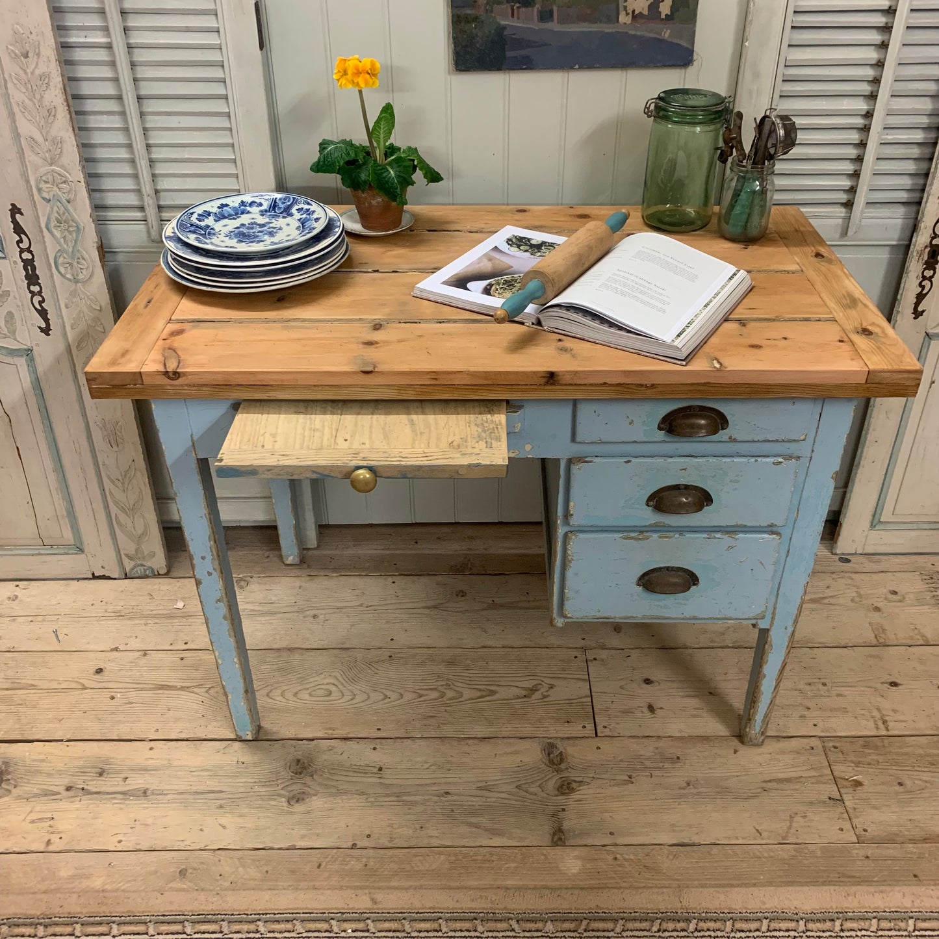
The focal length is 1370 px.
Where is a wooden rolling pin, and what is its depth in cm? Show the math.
Pixel: (563, 266)
Opposite edges: (496, 321), (627, 212)
Span in pixels = √((627 − 496)² + (321 − 212)²) = 170 px
Real span ≈ 23.0 cm
Distance = focal length × real span / span in pixels = 1370 × 23.0 / 170 = 185.4 cm
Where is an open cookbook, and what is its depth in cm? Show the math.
Pixel: (605, 295)
Opposite edges: (422, 282), (737, 301)
Span in pixels = √((737 − 422)² + (301 − 282)²) = 316 px
Real span ≈ 42.9 cm
Distance = focal length × real span / span in pixels = 1370 × 42.9 / 316 = 186.0 cm
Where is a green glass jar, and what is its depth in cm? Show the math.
Pixel: (681, 158)
Opposite edges: (672, 231), (691, 88)
Span in pixels = √((691 − 672)² + (231 − 88)²) = 144 px
Real span ≈ 21.6 cm
Distance = focal length × real span / span in pixels = 1370 × 21.6 / 144 = 205.5 cm
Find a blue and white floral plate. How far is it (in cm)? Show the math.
Pixel: (250, 284)
Opposite edges: (173, 278), (347, 255)
Span in pixels = √((347 − 173)² + (278 − 255)²) = 176 px
Real span ≈ 24.4 cm
Distance = focal length × real span / span in pixels = 1370 × 24.4 / 176 = 189.9 cm
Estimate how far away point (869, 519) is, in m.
2.524
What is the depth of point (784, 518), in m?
1.885
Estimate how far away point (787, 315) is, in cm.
186.0
